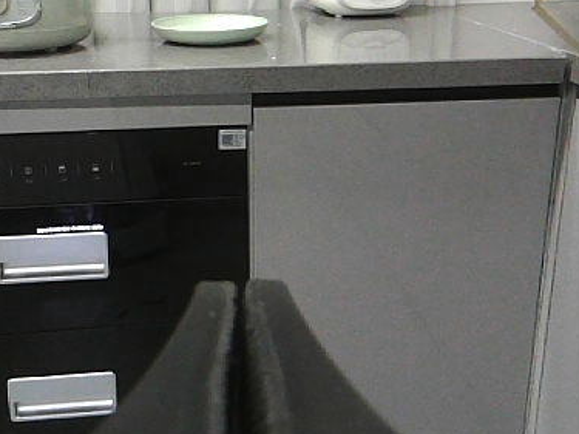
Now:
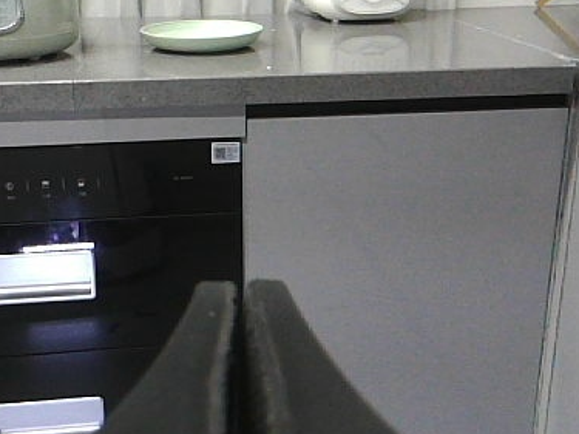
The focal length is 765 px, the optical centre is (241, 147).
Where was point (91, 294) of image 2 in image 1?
[105, 273]
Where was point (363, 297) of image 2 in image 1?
[363, 279]
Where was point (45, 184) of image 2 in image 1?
[62, 169]
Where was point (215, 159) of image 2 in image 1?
[222, 146]
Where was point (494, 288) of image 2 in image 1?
[489, 271]
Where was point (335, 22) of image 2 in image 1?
[339, 17]
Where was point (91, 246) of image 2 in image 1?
[104, 228]
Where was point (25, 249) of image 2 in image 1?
[41, 230]
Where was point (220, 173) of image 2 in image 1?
[226, 159]
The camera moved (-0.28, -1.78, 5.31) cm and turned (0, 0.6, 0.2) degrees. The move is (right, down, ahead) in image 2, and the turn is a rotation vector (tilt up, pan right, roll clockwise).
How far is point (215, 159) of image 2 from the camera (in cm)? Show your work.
In image 1: (222, 146)
Lens distortion: small
Without the rotation = (222, 146) rotated by (0, -0.6, -0.2) degrees = (214, 146)
Parallax in y = 146 - 159 = -13 px
Pixels from centre = 146 - 147 = -1 px
Depth = (focal length · move down - pixels from centre · move ahead) / parallax = (765 · (-1.78) - (-1) · 5.31) / (-13) = (-1361.7 - (-5.31)) / (-13) = -1356.39 / (-13) = 104.3 cm
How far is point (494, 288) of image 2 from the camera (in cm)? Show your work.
In image 1: (489, 271)
Lens distortion: small
Without the rotation = (489, 271) rotated by (0, -0.6, -0.2) degrees = (481, 270)
Parallax in y = 270 - 288 = -18 px
Pixels from centre = 270 - 147 = 123 px
Depth = (focal length · move down - pixels from centre · move ahead) / parallax = (765 · (-1.78) - 123 · 5.31) / (-18) = (-1361.7 - 653.13) / (-18) = -2014.83 / (-18) = 111.9 cm
